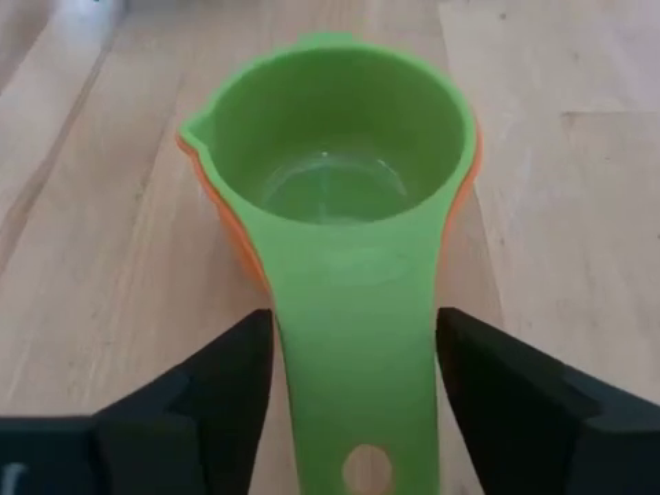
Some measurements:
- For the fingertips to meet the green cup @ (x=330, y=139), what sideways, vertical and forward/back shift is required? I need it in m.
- 0.003m to the left / 0.036m up / 0.076m forward
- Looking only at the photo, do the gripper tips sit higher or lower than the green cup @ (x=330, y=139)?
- lower
